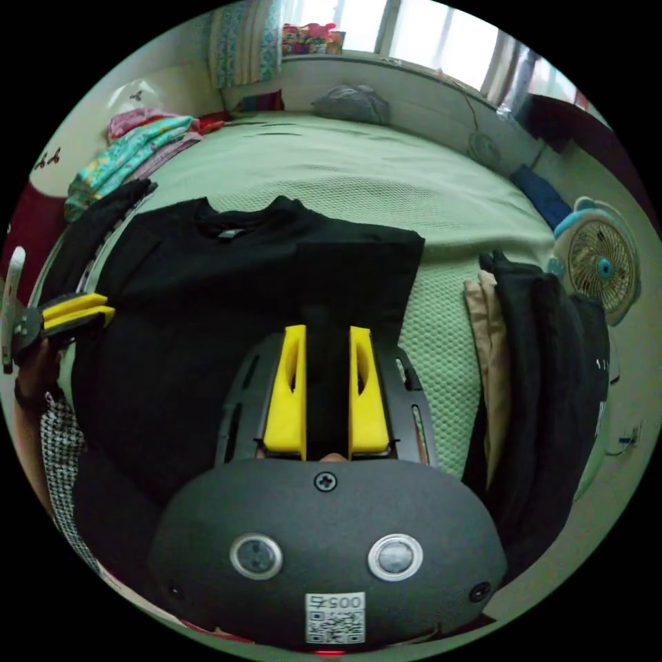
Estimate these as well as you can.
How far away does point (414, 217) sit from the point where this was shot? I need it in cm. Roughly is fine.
27 cm.
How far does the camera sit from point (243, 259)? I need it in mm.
193 mm.
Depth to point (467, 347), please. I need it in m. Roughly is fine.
0.18 m.
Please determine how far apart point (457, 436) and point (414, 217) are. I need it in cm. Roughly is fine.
32 cm.
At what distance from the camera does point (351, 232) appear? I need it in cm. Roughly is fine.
22 cm.
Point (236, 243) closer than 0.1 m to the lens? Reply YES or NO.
NO.
